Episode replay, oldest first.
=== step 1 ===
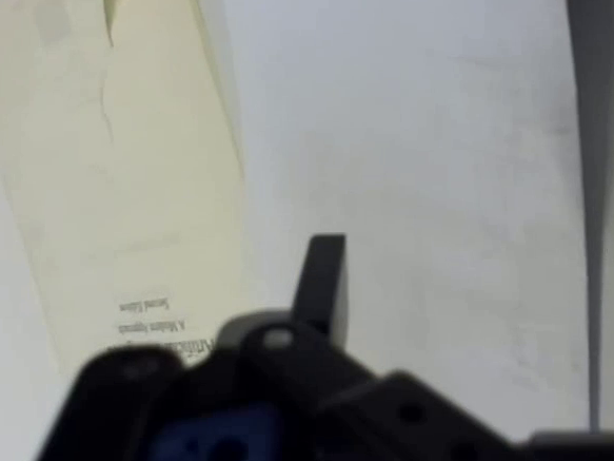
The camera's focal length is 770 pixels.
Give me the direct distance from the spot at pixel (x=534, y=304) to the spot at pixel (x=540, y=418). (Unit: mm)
~30 mm
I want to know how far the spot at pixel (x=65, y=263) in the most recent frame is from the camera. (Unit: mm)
~394 mm
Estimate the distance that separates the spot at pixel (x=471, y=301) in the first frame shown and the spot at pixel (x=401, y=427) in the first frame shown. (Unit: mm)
~119 mm
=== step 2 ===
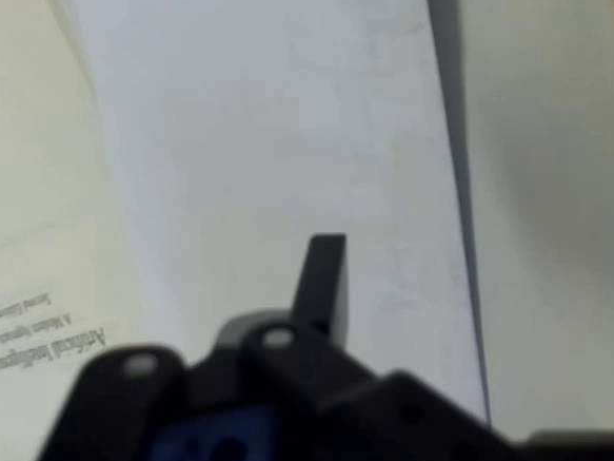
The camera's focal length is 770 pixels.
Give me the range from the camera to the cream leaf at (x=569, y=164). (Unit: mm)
~156 mm
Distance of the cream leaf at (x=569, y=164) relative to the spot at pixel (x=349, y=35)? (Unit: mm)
~60 mm
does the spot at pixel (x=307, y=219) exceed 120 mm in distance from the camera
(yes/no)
yes
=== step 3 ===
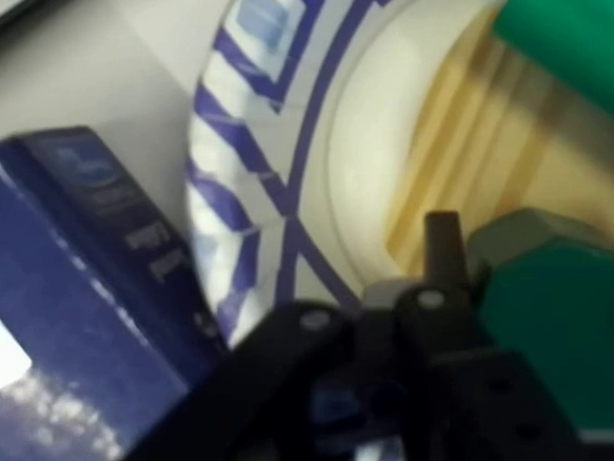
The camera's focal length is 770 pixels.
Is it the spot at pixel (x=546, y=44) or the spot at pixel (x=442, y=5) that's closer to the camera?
the spot at pixel (x=546, y=44)
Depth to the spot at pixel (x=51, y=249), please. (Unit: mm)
~159 mm
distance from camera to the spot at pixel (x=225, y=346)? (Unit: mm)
~168 mm
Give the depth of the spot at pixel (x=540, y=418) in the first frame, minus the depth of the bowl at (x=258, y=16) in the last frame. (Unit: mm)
44 mm
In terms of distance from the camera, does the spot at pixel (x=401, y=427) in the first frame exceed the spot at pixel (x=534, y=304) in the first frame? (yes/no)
no
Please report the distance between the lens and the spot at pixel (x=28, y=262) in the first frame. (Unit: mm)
~419 mm
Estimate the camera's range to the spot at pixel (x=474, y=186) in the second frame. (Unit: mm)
~171 mm
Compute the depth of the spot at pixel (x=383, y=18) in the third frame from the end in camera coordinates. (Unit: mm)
~201 mm
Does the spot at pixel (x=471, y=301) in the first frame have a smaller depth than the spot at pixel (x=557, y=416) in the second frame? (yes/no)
no
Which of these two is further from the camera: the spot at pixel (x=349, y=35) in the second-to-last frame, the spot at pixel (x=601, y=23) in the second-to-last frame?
the spot at pixel (x=349, y=35) in the second-to-last frame
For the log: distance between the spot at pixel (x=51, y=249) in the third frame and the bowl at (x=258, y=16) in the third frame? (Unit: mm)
~61 mm
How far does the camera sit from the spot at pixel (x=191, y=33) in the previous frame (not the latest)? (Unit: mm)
~212 mm
